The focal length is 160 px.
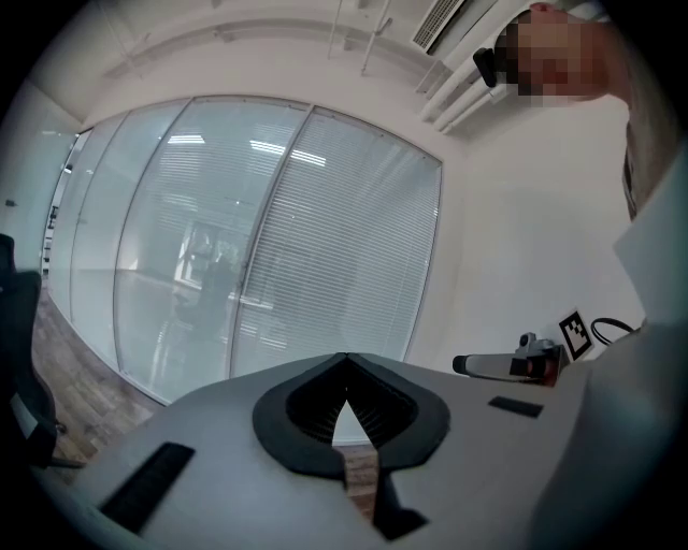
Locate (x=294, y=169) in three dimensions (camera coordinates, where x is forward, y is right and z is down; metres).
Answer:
(0.859, -0.307, -0.642)

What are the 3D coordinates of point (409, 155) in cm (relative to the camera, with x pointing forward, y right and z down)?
(103.2, 49.3, -92.0)

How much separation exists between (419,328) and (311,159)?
1322 mm

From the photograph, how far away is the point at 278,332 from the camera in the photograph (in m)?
0.853

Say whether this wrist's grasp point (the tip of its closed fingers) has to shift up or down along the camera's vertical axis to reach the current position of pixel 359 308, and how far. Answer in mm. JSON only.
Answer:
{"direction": "down", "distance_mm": 152}

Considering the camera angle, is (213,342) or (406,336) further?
(406,336)

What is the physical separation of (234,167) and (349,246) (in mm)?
865

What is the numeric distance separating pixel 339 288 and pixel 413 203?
2.563ft

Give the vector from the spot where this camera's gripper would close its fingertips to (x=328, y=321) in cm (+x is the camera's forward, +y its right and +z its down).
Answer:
(80.7, -10.3, 22.0)

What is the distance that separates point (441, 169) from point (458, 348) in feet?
4.561

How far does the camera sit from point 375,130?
0.971m

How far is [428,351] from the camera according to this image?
3.433ft

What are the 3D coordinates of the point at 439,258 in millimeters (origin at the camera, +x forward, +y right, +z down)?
(1063, 675, -118)

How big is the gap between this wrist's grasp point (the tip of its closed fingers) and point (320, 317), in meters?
0.833

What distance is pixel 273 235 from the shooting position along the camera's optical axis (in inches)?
33.57

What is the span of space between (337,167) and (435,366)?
1536 millimetres

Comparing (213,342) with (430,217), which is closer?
(213,342)

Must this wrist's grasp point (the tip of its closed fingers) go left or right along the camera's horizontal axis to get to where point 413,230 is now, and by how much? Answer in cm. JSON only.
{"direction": "right", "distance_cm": 45.8}

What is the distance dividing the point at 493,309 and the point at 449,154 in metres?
1.351

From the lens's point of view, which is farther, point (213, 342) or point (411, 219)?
point (411, 219)

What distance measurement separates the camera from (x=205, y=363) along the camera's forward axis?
729 millimetres

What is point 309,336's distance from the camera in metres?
0.892

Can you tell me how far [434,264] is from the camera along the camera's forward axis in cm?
105.6

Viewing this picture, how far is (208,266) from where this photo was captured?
0.745 metres

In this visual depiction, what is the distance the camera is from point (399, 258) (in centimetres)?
101.4
